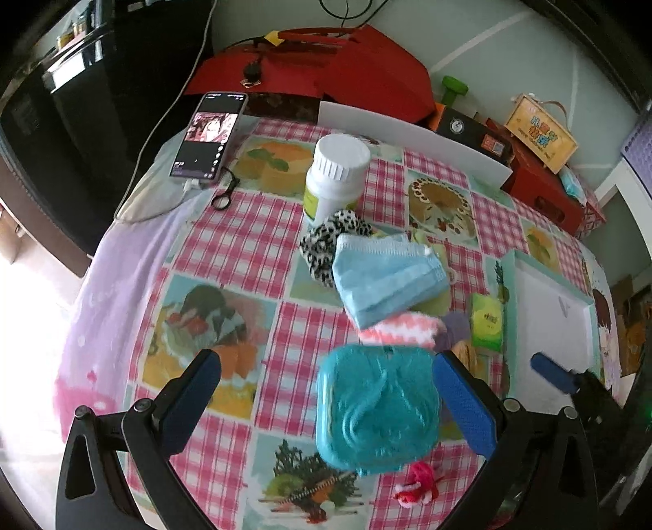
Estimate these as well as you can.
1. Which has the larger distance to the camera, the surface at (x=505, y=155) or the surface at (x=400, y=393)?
the surface at (x=505, y=155)
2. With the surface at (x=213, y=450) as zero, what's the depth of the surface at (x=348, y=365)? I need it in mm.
roughly -31 millimeters
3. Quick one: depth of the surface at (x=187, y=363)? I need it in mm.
roughly 197 millimeters
